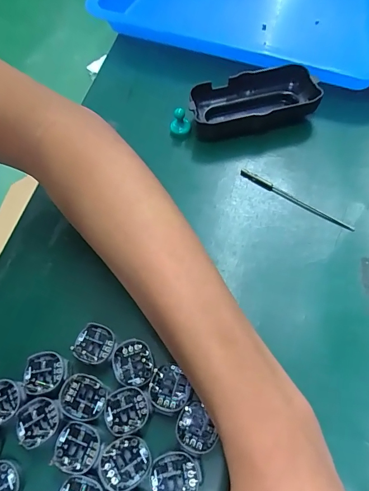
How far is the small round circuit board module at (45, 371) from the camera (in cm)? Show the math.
Edges: (23, 374), (67, 374)
Physical size ≈ 2.8 cm
Size in pixels = 67 - 23 = 44 px
Focal length ≈ 350 px
Depth = focal length × physical size / size in pixels = 350 × 2.8 / 44 = 22.3 cm
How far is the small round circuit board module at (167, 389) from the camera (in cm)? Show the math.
Edges: (169, 364), (169, 415)
Physical size ≈ 3.1 cm
Size in pixels = 415 - 364 = 51 px
Depth = focal length × physical size / size in pixels = 350 × 3.1 / 51 = 21.3 cm
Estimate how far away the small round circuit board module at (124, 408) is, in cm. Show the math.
Edges: (125, 386), (125, 436)
Physical size ≈ 2.9 cm
Size in pixels = 436 - 386 = 50 px
Depth = focal length × physical size / size in pixels = 350 × 2.9 / 50 = 20.3 cm
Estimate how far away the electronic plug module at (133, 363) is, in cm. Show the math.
Edges: (133, 338), (133, 386)
Physical size ≈ 3.0 cm
Size in pixels = 386 - 338 = 48 px
Depth = focal length × physical size / size in pixels = 350 × 3.0 / 48 = 21.9 cm
